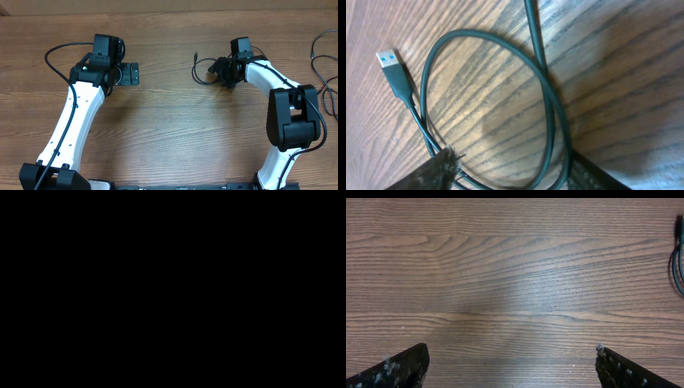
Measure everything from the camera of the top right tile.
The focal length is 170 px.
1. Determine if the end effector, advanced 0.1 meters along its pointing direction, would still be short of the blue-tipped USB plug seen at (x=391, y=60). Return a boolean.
False
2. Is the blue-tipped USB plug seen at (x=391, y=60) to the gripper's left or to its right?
Left
